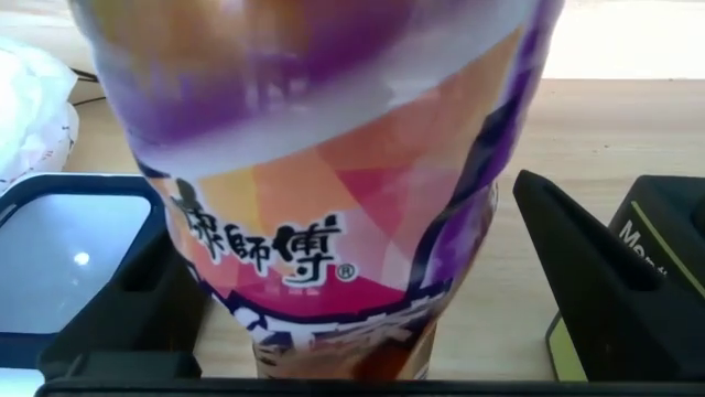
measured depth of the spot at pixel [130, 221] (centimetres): 15.9
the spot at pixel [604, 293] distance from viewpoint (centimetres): 8.0
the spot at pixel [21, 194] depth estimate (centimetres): 17.3
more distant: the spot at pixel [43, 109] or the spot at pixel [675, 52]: spot at pixel [675, 52]
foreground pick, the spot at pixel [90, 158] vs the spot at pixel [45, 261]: spot at pixel [45, 261]
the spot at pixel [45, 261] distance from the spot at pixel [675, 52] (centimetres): 60.7
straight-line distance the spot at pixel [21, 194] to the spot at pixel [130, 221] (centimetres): 6.3
